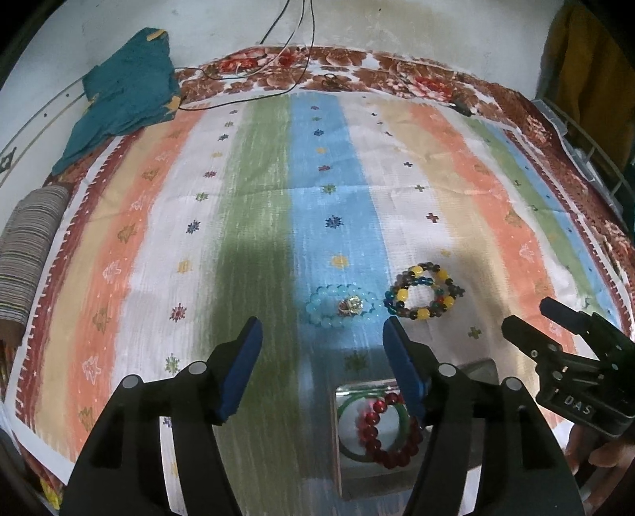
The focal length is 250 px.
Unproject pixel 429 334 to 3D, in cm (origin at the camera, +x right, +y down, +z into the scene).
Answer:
(12.2, 8.3, 23.9)

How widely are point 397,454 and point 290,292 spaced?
0.658ft

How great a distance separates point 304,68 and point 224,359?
87.4cm

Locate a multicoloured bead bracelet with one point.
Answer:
[423,293]

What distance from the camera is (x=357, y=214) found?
0.323 m

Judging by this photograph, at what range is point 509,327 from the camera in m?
0.126

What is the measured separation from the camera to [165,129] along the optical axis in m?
0.459

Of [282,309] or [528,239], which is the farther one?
[528,239]

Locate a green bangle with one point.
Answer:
(354, 405)

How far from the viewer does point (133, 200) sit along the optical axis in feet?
1.080

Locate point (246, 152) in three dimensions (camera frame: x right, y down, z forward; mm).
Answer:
(-127, -188, 395)

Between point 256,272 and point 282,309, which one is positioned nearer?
point 282,309

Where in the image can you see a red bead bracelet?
(387, 431)

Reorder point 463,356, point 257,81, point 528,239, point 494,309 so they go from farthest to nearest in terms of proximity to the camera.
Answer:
point 257,81, point 528,239, point 494,309, point 463,356

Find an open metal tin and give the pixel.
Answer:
[350,473]

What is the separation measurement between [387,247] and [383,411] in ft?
0.626

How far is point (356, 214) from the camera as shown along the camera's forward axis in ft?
1.061

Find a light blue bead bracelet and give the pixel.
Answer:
(340, 306)

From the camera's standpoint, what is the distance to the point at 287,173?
366 mm

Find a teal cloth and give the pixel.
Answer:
(127,95)

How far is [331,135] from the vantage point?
433 mm

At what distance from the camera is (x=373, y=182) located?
0.359 m

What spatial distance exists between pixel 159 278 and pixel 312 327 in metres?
0.197
